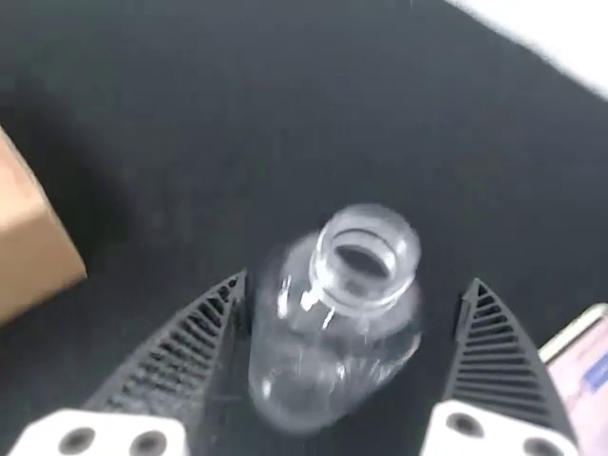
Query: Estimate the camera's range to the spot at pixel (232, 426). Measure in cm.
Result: 16.8
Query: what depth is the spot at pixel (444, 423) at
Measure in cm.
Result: 7.4
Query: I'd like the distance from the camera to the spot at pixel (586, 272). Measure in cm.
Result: 22.1
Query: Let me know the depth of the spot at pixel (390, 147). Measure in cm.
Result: 25.3
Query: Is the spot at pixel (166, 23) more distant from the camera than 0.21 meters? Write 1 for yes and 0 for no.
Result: 1
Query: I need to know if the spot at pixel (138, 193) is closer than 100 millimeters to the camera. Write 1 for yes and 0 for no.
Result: 0
